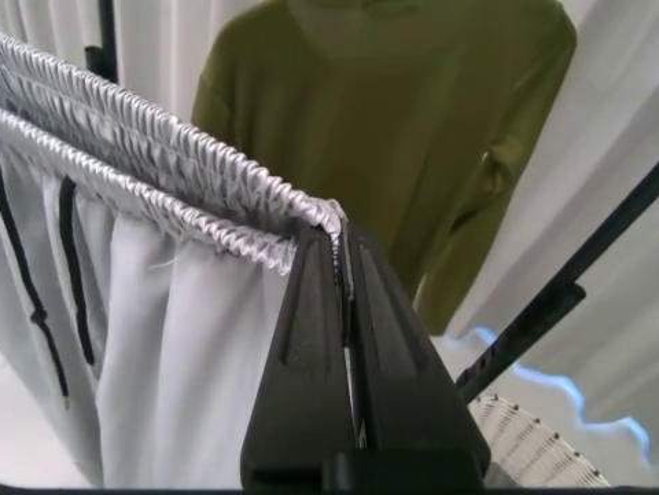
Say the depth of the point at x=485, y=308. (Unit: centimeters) 132.6 centimeters.
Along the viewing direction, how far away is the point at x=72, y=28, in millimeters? 1500 millimeters.
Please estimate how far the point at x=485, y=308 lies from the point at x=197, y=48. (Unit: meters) 1.185 meters.
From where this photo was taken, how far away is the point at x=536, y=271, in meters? 1.213 meters.
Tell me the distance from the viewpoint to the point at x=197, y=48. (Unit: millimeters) 1374 millimeters.
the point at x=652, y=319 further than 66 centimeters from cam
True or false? True.
